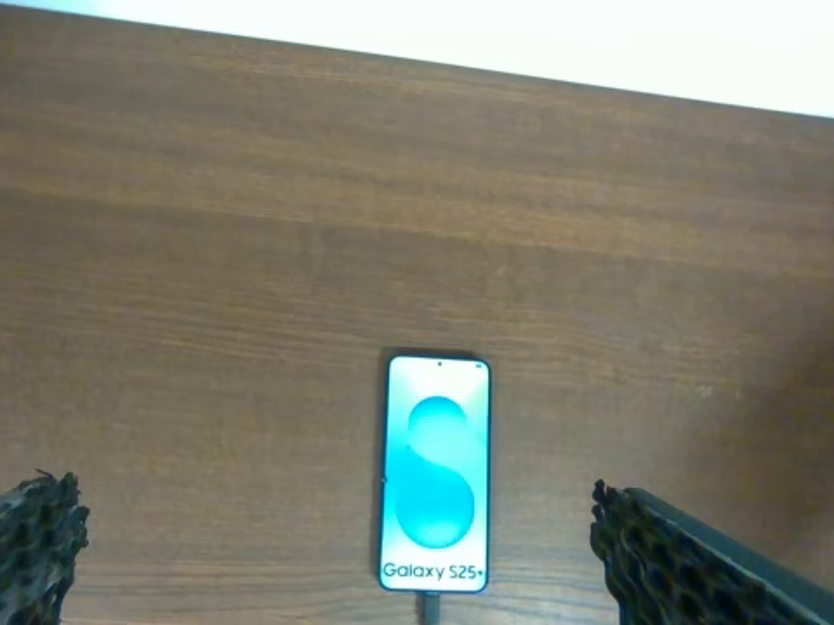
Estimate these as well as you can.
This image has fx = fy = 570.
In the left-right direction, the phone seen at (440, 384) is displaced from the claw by 6.4cm right.
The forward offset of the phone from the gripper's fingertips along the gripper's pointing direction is 26.8cm.
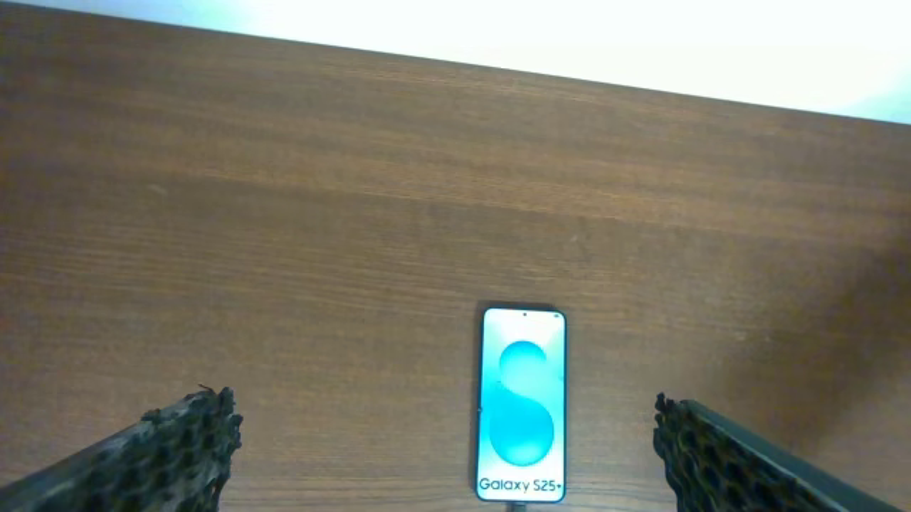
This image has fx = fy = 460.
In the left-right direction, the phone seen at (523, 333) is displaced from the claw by 5.8cm right.
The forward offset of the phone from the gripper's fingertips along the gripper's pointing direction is 26.3cm.
